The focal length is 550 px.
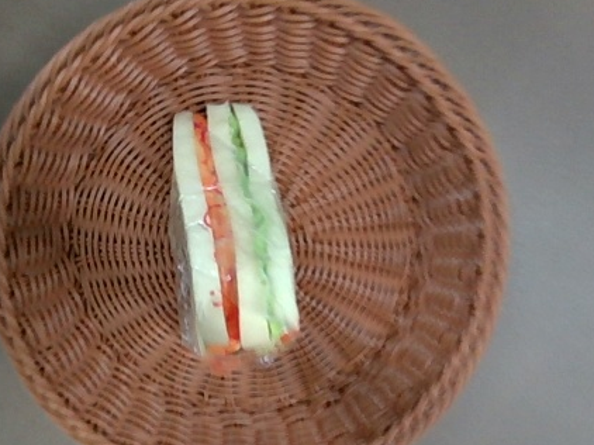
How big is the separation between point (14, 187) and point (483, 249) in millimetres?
262

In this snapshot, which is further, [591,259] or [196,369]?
[591,259]

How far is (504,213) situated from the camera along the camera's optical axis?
1.007 feet

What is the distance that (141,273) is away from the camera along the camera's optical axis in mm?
334

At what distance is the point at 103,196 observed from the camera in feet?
1.091

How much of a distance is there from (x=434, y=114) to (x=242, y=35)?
0.115 metres

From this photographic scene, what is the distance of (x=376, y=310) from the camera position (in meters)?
0.350

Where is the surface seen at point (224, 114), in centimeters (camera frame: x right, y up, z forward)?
(-4.1, 6.0, 30.6)

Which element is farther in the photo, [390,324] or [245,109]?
[390,324]

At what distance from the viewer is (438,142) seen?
12.54 inches

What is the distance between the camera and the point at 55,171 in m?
0.313

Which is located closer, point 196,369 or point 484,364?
point 196,369

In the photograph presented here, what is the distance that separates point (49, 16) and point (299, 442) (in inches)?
11.92

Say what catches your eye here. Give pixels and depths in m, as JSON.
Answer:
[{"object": "basket", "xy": [87, 375], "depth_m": 0.321}, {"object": "sandwich", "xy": [234, 234], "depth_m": 0.258}]

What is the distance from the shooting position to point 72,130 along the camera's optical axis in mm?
309

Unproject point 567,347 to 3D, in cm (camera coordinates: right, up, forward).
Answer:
(18.4, -8.5, 37.9)

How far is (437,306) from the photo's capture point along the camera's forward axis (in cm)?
33.8

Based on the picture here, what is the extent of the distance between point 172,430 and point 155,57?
22.4cm
